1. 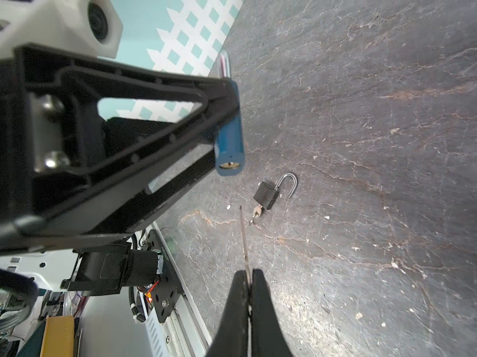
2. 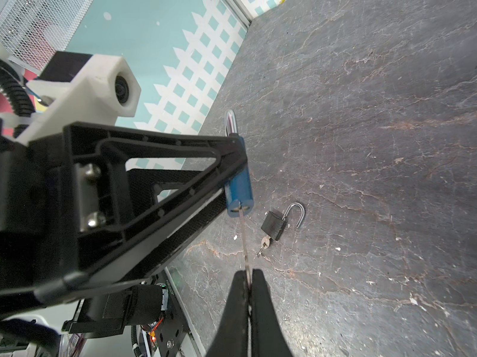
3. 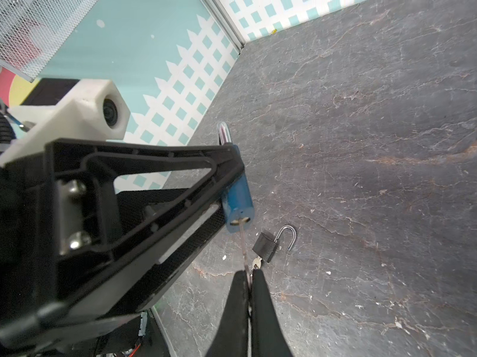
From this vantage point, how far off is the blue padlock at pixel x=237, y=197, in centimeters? 9.9cm
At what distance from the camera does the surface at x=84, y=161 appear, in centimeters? 8.5cm
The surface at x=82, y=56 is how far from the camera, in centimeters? 49.6cm
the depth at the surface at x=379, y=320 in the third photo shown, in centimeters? 19.2cm
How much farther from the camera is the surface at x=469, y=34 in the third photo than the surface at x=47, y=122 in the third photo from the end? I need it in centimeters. 16.4cm
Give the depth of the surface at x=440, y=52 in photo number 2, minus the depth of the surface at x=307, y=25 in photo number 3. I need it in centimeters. -27.2cm
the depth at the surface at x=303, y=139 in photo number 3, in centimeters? 34.4cm
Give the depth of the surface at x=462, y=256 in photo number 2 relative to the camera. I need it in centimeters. 15.3cm
